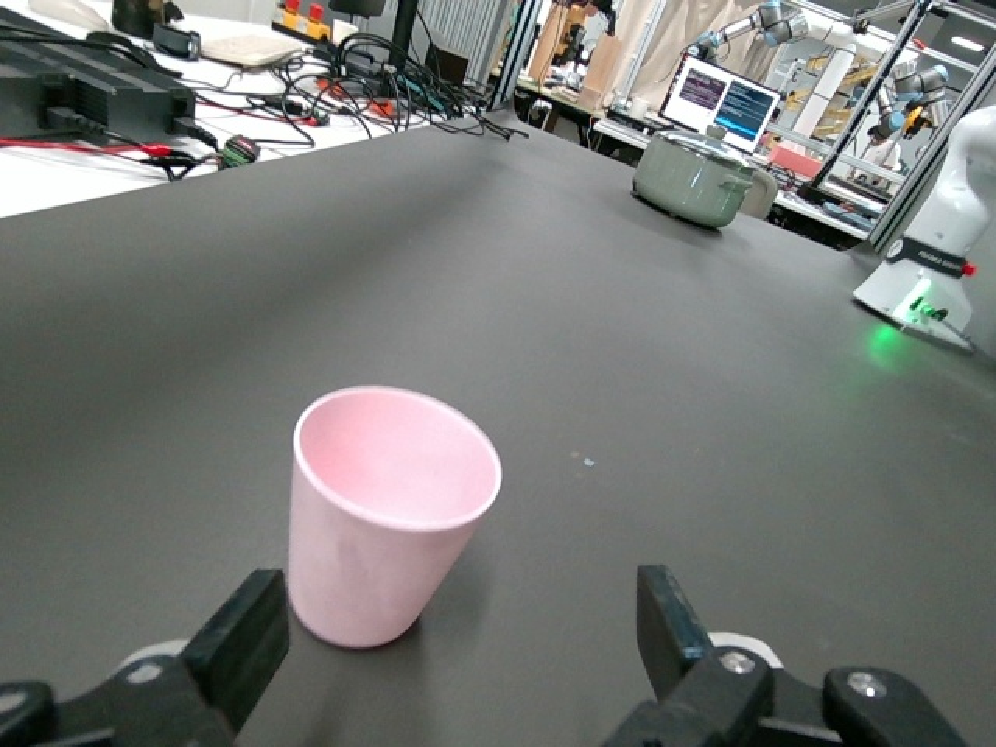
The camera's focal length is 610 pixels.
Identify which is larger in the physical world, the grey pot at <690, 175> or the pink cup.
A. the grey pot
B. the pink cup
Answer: A
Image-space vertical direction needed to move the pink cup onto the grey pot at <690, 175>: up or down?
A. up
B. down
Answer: A
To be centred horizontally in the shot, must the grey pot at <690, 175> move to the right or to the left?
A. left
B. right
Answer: A
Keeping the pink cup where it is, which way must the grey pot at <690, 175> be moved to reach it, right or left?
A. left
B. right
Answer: A
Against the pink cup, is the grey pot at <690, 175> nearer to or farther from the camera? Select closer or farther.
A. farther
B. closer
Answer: A
